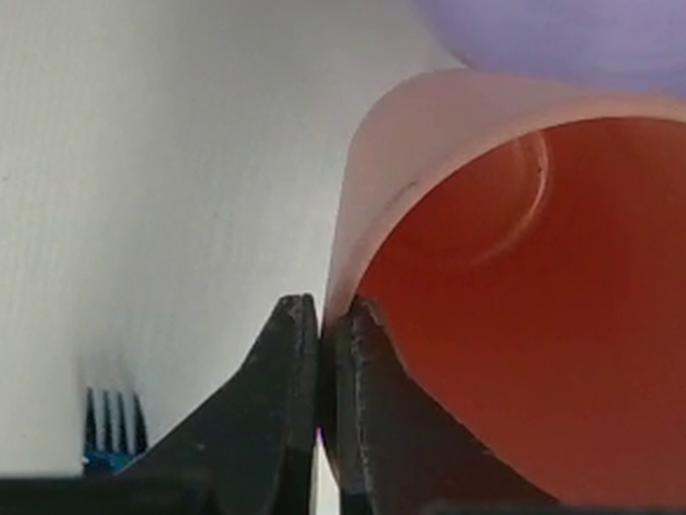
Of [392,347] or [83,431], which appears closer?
[392,347]

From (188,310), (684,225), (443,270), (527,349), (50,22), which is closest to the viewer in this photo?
(684,225)

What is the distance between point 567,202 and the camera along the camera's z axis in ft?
0.760

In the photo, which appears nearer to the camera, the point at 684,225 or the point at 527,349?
the point at 684,225

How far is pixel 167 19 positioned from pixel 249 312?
4.04 inches

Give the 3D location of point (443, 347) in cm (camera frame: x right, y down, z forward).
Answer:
(2.3, 2.1, 21.7)

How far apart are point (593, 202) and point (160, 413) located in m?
0.178

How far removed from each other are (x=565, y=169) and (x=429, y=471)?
0.538 feet

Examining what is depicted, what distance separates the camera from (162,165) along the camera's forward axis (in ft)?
0.997

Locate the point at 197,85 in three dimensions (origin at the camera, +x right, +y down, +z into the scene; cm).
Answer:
(-4.8, -5.7, 29.8)

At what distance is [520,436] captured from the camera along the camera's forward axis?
0.612ft

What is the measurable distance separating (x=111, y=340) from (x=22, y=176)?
0.210 ft

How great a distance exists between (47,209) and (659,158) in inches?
8.01

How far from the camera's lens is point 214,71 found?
0.297 m

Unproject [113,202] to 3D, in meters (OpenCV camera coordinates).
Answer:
(-0.077, -0.019, 0.306)

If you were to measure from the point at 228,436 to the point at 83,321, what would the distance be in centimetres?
24.0

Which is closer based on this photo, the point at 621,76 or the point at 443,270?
the point at 443,270

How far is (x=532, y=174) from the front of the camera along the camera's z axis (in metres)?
0.244

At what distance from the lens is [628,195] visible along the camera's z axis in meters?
0.202

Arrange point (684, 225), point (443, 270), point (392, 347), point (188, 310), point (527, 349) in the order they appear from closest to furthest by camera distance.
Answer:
point (392, 347) → point (684, 225) → point (527, 349) → point (443, 270) → point (188, 310)

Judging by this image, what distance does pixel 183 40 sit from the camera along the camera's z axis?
294mm

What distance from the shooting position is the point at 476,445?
0.286ft

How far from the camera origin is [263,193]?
30.8 centimetres
